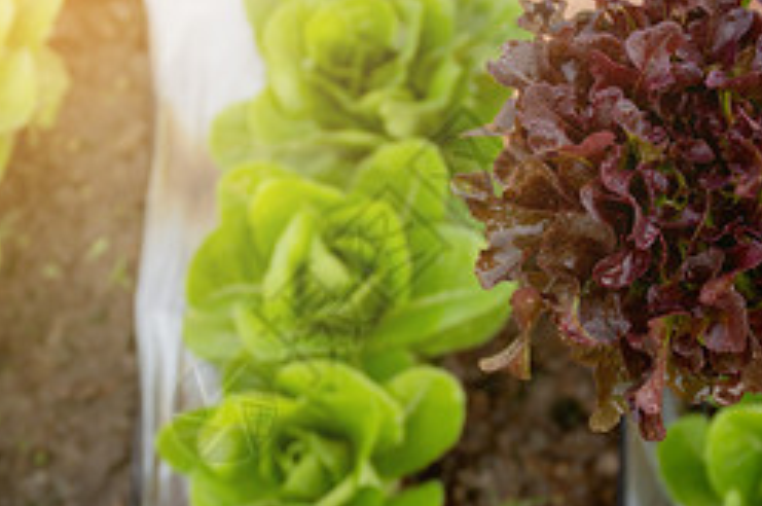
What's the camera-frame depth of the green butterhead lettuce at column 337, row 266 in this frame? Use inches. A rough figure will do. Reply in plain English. The distance between the lens and the green butterhead lettuce at column 337, row 266 is 46 in.
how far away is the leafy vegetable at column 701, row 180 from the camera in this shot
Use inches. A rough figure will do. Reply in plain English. The leafy vegetable at column 701, row 180 lies at roughly 30 in from the camera.
